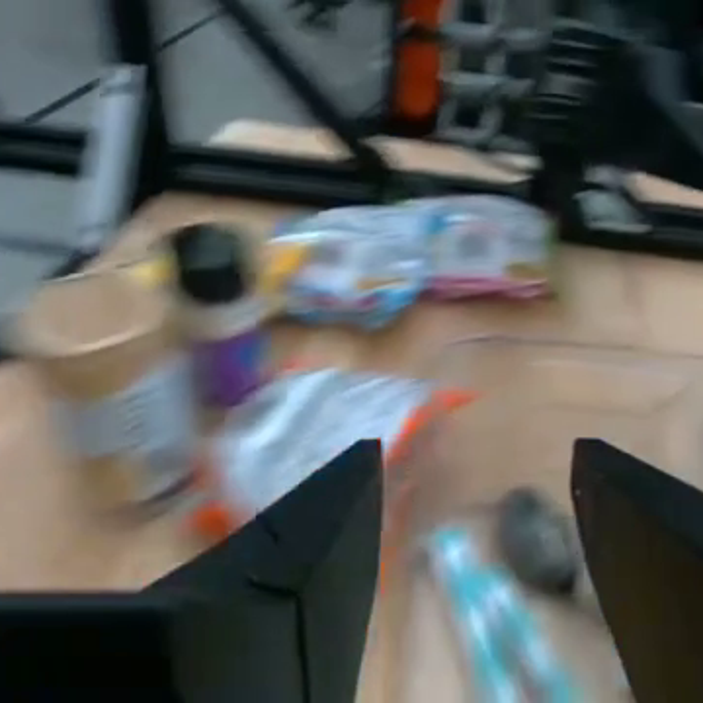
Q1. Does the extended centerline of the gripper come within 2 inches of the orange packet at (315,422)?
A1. No

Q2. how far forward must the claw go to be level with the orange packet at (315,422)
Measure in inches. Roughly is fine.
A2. 7 inches

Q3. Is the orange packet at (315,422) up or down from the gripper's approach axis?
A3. Down

